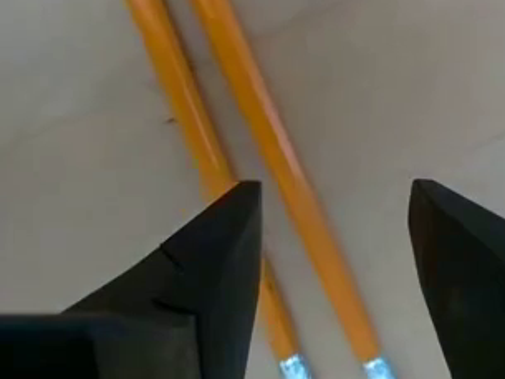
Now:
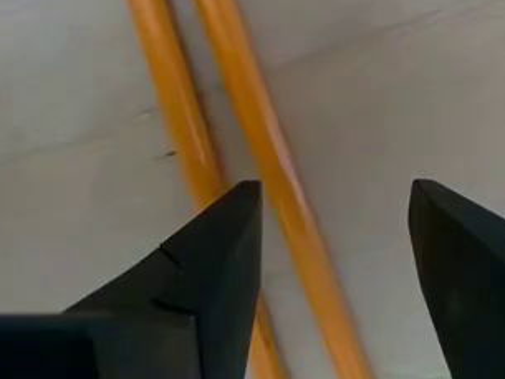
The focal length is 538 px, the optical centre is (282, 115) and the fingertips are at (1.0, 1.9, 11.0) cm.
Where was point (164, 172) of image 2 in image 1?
[166, 137]
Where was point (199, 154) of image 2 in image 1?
[199, 128]
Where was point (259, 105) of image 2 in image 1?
[248, 73]
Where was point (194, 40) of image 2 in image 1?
[183, 16]
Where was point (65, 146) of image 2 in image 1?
[71, 122]
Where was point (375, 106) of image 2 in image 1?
[355, 65]
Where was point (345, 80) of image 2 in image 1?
[325, 43]
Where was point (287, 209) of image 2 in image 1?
[281, 170]
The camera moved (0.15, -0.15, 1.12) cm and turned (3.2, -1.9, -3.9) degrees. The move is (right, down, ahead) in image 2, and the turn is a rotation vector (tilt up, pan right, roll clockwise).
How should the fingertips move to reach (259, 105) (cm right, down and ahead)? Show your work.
In image 1: (248, 73)
Lens distortion: small
Corrected for the turn = (248, 73) rotated by (-3.2, 1.9, 3.9) degrees = (268, 102)
Parallax in x = 268 - 259 = 9 px, too small to triangulate
Depth ≈ 11.7 cm
Right of the camera = (x - centre x) × depth / focal length = (259 - 282) × 11.7 / 538 = -0.5 cm
Down from the camera = (y - centre y) × depth / focal length = (105 - 115) × 11.7 / 538 = -0.2 cm
Offset = (right, down, depth) - fingertips = (-0.5, -0.2, 11.7) - (1.0, 1.9, 11.0) = (-1.5, -2.1, 0.7) cm
Between the fingers? maybe
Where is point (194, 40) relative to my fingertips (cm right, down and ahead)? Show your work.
In image 1: (183, 16)
Lens distortion: small
Corrected for the turn = (183, 16) rotated by (-3.2, 1.9, 3.9) degrees = (208, 41)
Parallax in x = 208 - 194 = 14 px
Pixels from centre = 208 - 282 = -74 px
Depth = (focal length × move right - pixels from centre × move ahead) / parallax = (538 × 0.15 - (-74) × 1.12) / 14 = (80.7 - (-82.88)) / 14 = 163.58 / 14 = 11.7 cm
Right of the camera = (x - centre x) × depth / focal length = (194 - 282) × 11.7 / 538 = -1.9 cm
Down from the camera = (y - centre y) × depth / focal length = (40 - 115) × 11.7 / 538 = -1.6 cm
Offset = (right, down, depth) - fingertips = (-1.9, -1.6, 11.7) - (1.0, 1.9, 11.0) = (-2.9, -3.5, 0.7) cm
Between the fingers? no
